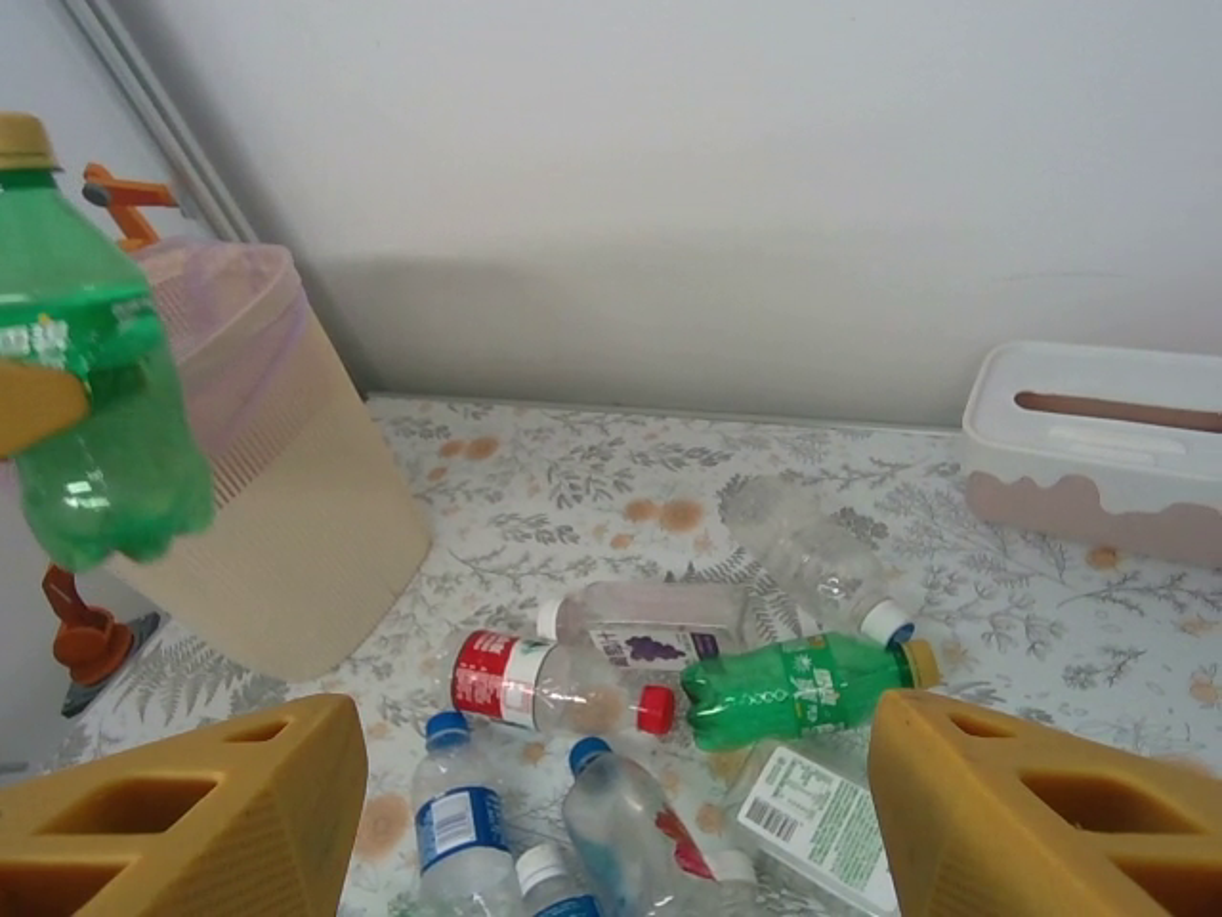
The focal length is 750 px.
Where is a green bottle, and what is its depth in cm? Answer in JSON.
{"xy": [808, 686], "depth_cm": 46.1}
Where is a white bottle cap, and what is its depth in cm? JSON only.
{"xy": [541, 864], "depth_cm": 44.0}
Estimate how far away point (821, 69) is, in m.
0.54
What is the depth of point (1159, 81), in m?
0.47
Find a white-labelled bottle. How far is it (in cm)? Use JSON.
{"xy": [468, 877], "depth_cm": 44.0}
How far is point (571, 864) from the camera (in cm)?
44.6
